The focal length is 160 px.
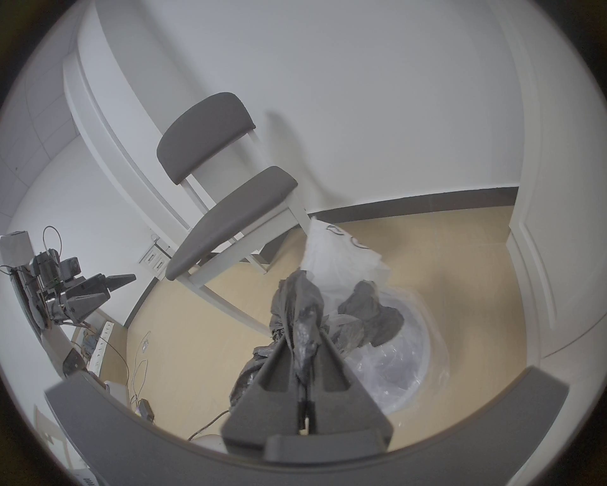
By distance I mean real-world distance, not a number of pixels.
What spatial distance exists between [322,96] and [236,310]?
0.769 m

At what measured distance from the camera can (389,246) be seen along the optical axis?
60.3cm

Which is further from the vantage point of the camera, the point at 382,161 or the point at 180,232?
the point at 180,232

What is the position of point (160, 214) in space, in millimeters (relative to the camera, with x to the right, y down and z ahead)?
(-1105, -227, 1006)

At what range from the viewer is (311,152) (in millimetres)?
637

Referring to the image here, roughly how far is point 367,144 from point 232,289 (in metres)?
1.006

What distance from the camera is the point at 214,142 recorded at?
1.596 ft

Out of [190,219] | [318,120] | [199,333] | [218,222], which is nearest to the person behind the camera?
[218,222]

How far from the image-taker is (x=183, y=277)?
34.3 cm

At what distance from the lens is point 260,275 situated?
88.5 cm

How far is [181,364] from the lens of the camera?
66.5cm

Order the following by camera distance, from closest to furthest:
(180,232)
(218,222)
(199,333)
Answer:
1. (218,222)
2. (199,333)
3. (180,232)

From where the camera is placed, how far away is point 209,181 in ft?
2.137

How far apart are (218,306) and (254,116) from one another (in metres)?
0.744

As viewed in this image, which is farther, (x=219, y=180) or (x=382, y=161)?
(x=219, y=180)

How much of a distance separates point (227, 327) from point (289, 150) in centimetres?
89.3

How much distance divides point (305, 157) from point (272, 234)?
0.478 m

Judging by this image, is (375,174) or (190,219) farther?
(190,219)

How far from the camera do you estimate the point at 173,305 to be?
1.202 m

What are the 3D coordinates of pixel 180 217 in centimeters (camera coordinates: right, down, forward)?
(-90.1, -18.9, 103.2)

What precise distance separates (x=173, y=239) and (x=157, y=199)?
1.118 ft

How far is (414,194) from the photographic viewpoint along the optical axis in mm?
584

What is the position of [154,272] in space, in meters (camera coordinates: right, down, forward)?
(-2.361, 0.462, 2.030)
